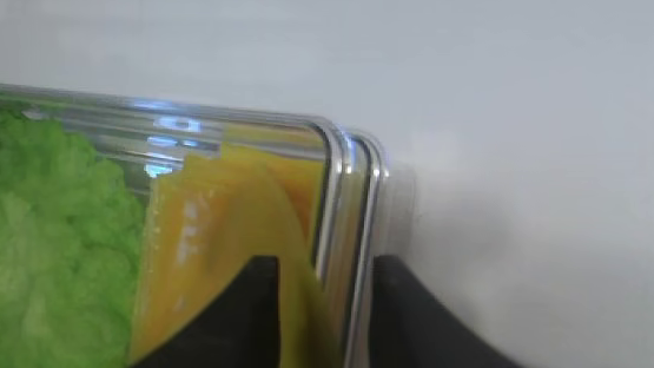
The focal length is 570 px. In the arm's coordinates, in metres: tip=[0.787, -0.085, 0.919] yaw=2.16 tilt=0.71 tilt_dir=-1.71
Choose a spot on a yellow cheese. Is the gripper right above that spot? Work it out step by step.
Yellow cheese: at (223, 235)
Going straight down, the gripper lands at: (446, 272)
Error right in the picture ≈ -0.051 m
Error up in the picture ≈ 0.011 m
Picture right, in the arm's axes = (cos(yaw), sin(yaw)) = (cos(2.16), sin(2.16)) = (-0.556, 0.831)
Picture up, in the arm's axes = (-sin(yaw), cos(yaw)) = (-0.831, -0.556)
Move = error right * picture right + error up * picture up = -0.051 * (-0.556, 0.831) + 0.011 * (-0.831, -0.556) = (0.019, -0.048) m
Goal = tip + move = (0.787, -0.085) + (0.019, -0.048) = (0.806, -0.133) m
Length of the move = sqrt(0.019^2 + (-0.048)^2) = 0.052 m
Lined up (within 0.02 m)? 0.052 >= 0.02, so no
